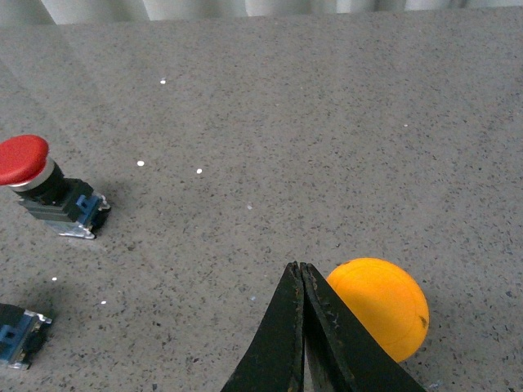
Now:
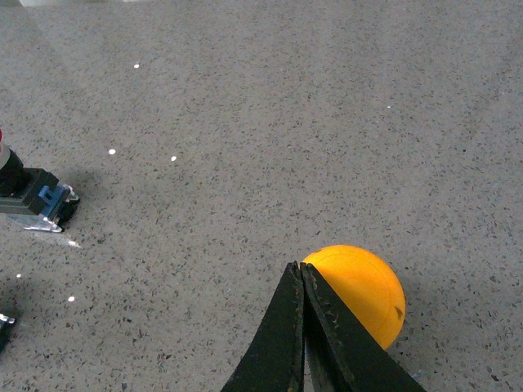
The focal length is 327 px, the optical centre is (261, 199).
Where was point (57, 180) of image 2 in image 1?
[92, 190]
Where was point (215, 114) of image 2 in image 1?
[238, 129]
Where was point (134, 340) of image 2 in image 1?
[163, 343]
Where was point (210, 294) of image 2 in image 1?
[235, 301]
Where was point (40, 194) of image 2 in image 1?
[77, 203]
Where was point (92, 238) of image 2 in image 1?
[123, 245]
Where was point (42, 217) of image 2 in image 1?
[77, 224]
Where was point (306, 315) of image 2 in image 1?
on the gripper
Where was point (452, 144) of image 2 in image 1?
[468, 162]
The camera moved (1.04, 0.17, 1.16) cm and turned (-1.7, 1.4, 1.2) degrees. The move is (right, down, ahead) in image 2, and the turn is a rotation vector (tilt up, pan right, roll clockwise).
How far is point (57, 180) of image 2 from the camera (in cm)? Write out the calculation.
In image 1: (92, 190)
Lens distortion: small
Without the rotation = (92, 190) rotated by (1.7, -1.4, -1.2) degrees = (81, 184)
Parallax in x = 81 - 57 = 24 px
Pixels from centre = 81 - 261 = -180 px
Depth = (focal length * move right - pixels from centre * move ahead) / parallax = (327 * 1.04 - (-180) * 1.16) / 24 = (340.08 - (-208.8)) / 24 = 548.88 / 24 = 22.9 cm
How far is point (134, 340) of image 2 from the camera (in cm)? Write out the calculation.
In image 1: (163, 343)
Lens distortion: small
Without the rotation = (163, 343) rotated by (1.7, -1.4, -1.2) degrees = (158, 335)
Parallax in x = 158 - 134 = 24 px
Pixels from centre = 158 - 261 = -103 px
Depth = (focal length * move right - pixels from centre * move ahead) / parallax = (327 * 1.04 - (-103) * 1.16) / 24 = (340.08 - (-119.48)) / 24 = 459.56 / 24 = 19.1 cm
